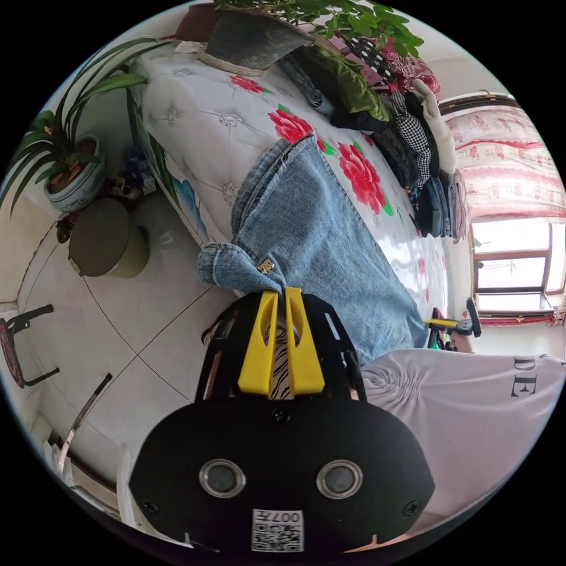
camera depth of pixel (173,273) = 80 cm
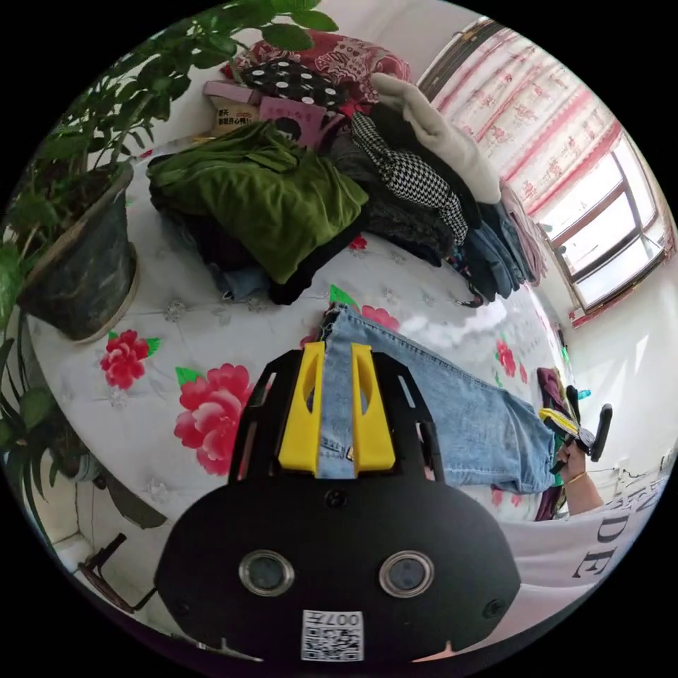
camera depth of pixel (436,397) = 32 cm
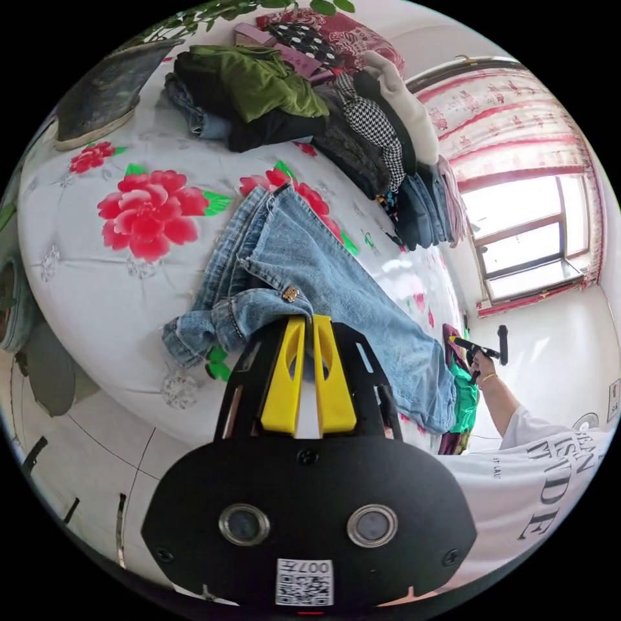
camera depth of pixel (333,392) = 7 cm
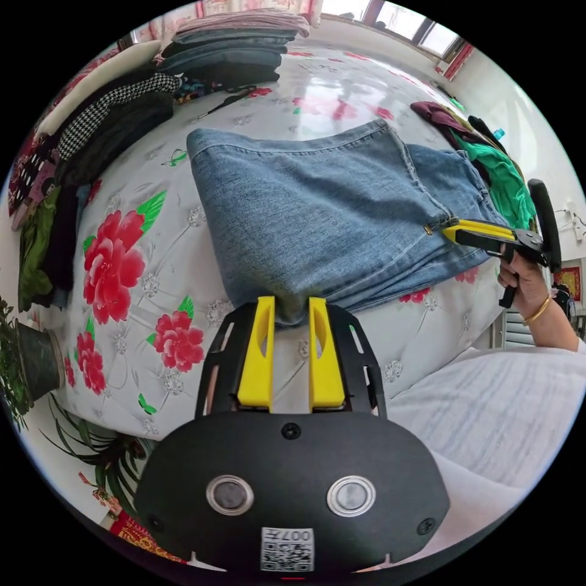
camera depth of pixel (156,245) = 20 cm
